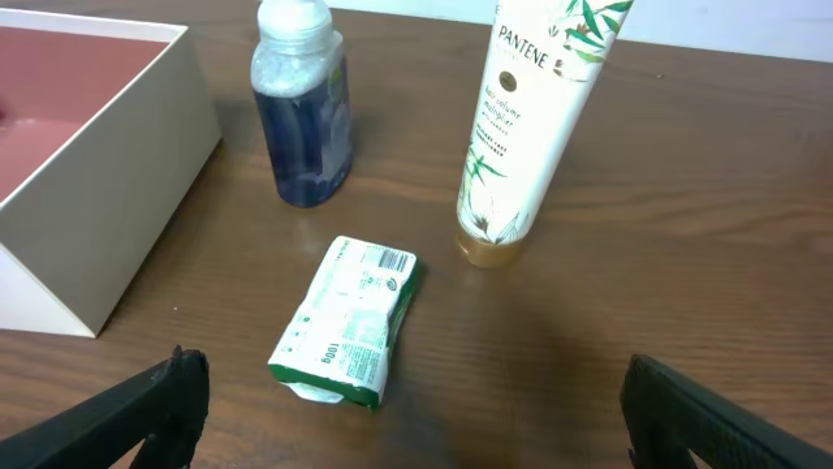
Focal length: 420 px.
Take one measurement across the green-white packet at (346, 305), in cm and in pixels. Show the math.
Real span ≈ 8.8 cm
Edge pixels: (318, 401), (366, 242)
Span in pixels = √((366 - 318)² + (401 - 242)²) = 166 px
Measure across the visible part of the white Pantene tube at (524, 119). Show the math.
Real span ≈ 4.7 cm
Edge pixels: (479, 99), (568, 139)
Span in pixels = √((568 - 479)² + (139 - 99)²) = 98 px
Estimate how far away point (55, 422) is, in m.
0.063
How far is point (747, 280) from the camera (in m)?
0.282
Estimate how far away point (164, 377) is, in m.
0.081
